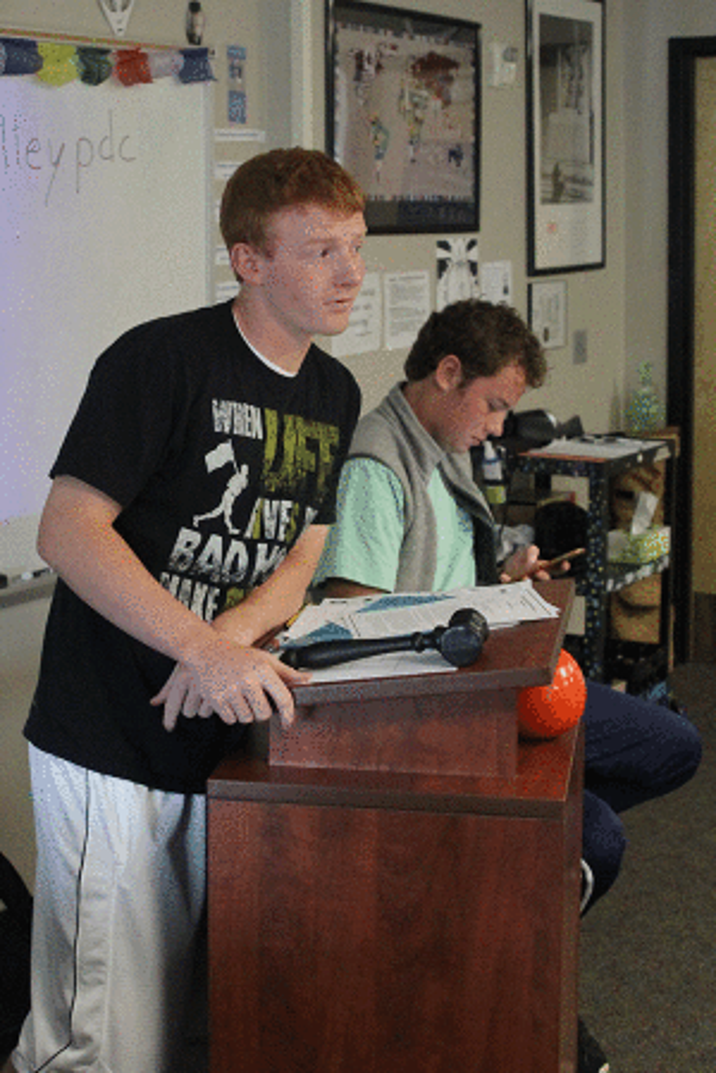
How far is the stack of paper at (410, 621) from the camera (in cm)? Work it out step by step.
Edge pixels: (280, 644), (558, 618)
Physical size ≈ 34.0 cm
Apparent size = √((558 − 280)² + (644 − 618)²) = 279 px
Focal length ≈ 1440 px
Distance = focal length × physical size ÷ apparent size = 1440 × 34.0 ÷ 279 = 175.5 cm
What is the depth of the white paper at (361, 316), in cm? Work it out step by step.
Edge pixels: (378, 272), (336, 356)
Physical size ≈ 24.1 cm
Apparent size = √((378 − 336)² + (356 − 272)²) = 94 px
Distance = focal length × physical size ÷ apparent size = 1440 × 24.1 ÷ 94 = 369.2 cm
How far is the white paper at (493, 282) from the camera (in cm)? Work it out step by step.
Edge pixels: (496, 261), (496, 304)
Physical size ≈ 12.6 cm
Apparent size = 304 − 261 = 43 px
Distance = focal length × physical size ÷ apparent size = 1440 × 12.6 ÷ 43 = 422.0 cm
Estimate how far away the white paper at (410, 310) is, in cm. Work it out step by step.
Edge pixels: (406, 271), (408, 348)
Physical size ≈ 20.6 cm
Apparent size = √((408 − 406)² + (348 − 271)²) = 77 px
Distance = focal length × physical size ÷ apparent size = 1440 × 20.6 ÷ 77 = 385.2 cm
